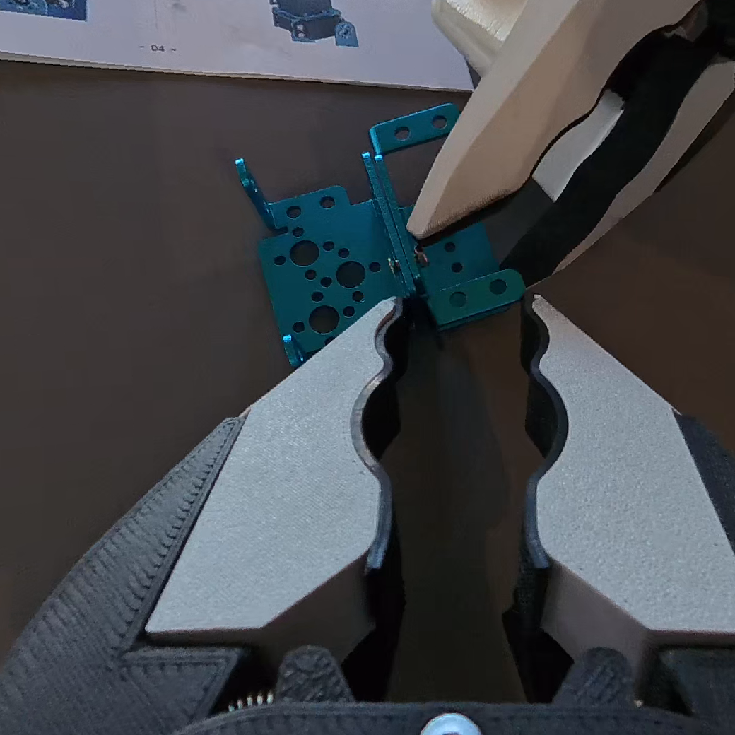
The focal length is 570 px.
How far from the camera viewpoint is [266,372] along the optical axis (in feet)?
0.517

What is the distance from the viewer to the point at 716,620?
59 mm

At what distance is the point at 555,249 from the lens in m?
0.158

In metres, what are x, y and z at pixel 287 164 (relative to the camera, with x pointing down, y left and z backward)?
(-0.063, 0.023, -0.182)

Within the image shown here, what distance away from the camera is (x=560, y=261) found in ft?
0.512

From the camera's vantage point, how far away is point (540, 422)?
0.103 metres

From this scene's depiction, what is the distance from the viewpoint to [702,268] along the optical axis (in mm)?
192

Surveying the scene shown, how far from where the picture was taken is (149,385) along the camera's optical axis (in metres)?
0.153

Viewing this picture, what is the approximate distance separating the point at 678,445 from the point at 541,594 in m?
0.032

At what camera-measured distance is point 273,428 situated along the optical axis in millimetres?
97

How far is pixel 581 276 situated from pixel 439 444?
7.9 cm

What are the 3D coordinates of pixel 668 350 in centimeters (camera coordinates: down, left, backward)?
(-0.6, -10.3, -17.7)

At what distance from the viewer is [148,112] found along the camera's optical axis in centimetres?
18.1

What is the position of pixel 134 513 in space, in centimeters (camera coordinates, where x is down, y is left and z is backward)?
(2.0, 3.0, -8.6)
